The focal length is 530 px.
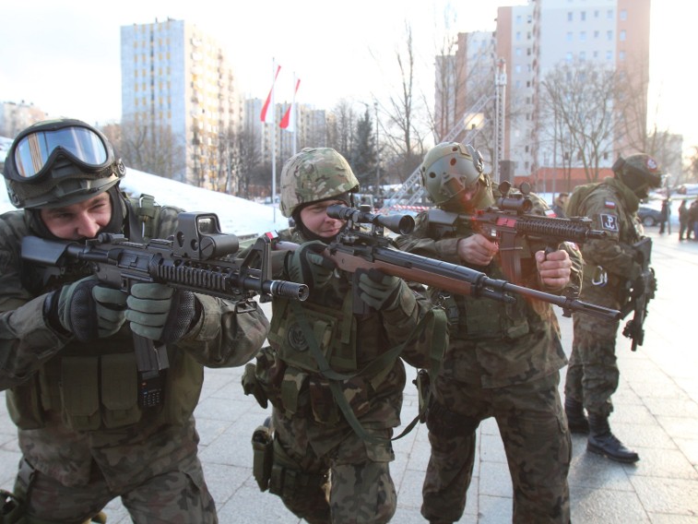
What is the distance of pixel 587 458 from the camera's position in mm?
3865

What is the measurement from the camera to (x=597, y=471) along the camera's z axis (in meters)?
3.66

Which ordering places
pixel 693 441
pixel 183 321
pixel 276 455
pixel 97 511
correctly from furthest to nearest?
pixel 693 441 > pixel 276 455 > pixel 97 511 > pixel 183 321

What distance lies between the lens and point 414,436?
14.0ft

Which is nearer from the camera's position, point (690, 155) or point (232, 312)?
point (232, 312)

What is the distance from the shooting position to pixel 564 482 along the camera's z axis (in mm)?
2581

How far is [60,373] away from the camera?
2058mm

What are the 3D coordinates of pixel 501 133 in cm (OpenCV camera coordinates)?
(465, -393, 1636)

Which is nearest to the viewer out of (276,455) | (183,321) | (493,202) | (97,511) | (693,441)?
(183,321)

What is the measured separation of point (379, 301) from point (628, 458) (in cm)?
266

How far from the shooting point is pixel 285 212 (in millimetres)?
2890

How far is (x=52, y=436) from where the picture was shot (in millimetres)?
2095

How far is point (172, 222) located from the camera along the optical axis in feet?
7.60

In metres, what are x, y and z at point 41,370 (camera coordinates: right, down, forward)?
(-1.18, 0.42, 2.05)

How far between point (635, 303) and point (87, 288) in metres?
4.05

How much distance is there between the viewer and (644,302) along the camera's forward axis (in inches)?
171

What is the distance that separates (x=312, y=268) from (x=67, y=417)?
1.10 m

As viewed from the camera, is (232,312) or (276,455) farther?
(276,455)

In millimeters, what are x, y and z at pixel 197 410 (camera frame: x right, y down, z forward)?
(-1351, 1330, 4776)

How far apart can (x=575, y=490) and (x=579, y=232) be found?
5.97 ft

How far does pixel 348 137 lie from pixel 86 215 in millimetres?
35363

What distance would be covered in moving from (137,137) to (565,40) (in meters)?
54.1
